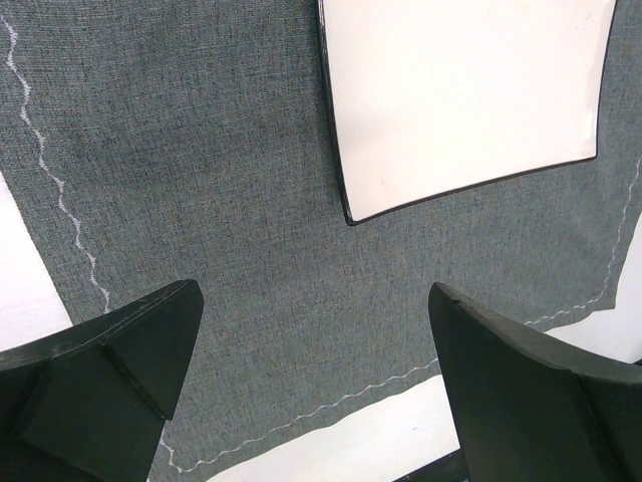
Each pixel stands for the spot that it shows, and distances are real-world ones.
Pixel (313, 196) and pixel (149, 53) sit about 11.3 cm from each other.
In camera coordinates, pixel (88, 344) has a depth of 8.3 cm.
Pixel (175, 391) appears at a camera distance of 12.8 cm.
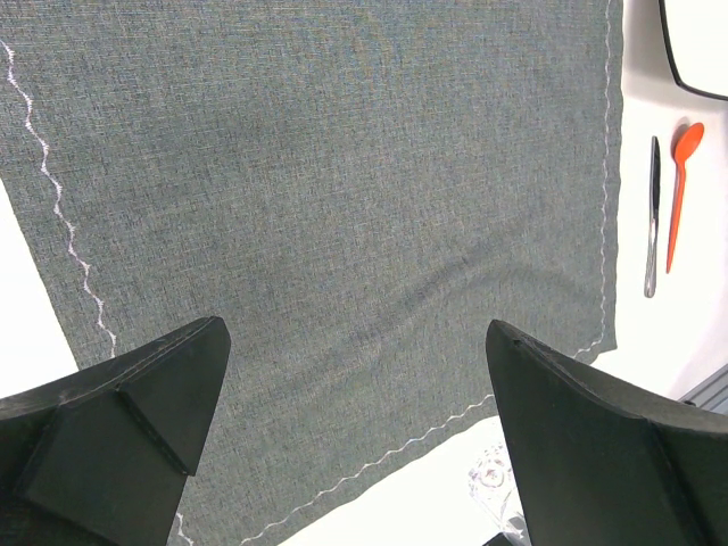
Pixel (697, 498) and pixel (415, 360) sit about 31.3 cm from each other.
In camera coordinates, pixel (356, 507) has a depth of 37.2 cm.
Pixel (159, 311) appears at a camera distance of 26.1 cm.
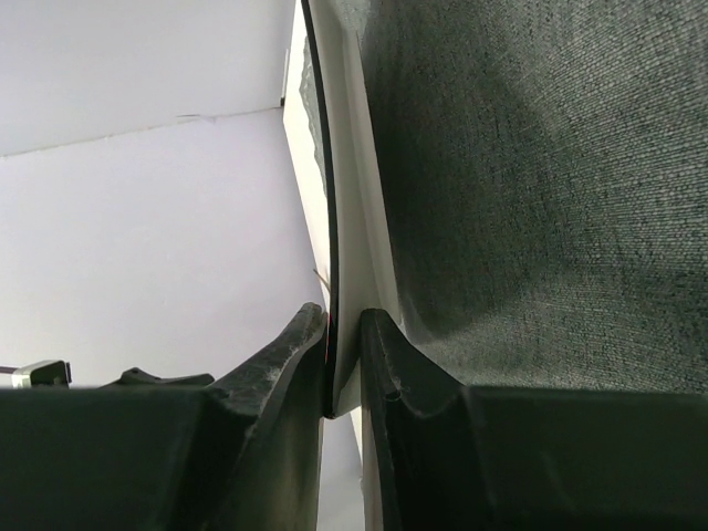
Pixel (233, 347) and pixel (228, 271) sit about 14.4 cm from each other.
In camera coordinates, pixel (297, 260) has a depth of 84.7 cm.
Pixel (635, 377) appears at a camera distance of 11.8 cm.
